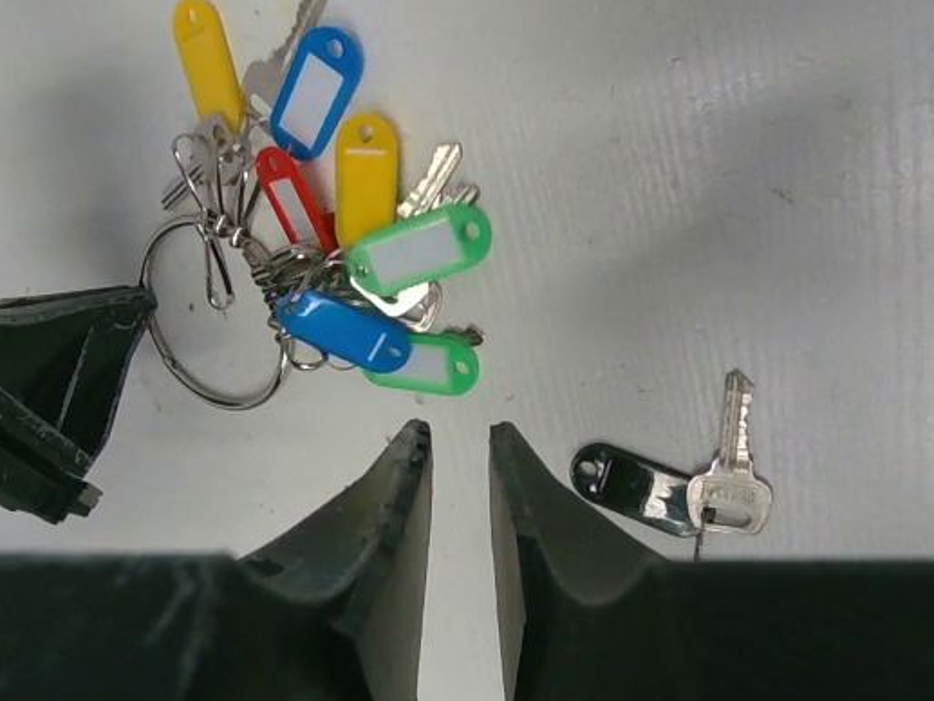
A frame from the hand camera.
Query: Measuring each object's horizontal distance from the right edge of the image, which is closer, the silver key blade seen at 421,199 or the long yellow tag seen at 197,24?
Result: the silver key blade
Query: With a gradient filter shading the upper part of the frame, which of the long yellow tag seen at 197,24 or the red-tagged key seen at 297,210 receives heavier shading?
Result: the long yellow tag
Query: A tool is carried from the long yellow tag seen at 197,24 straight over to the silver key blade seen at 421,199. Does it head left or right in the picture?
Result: right
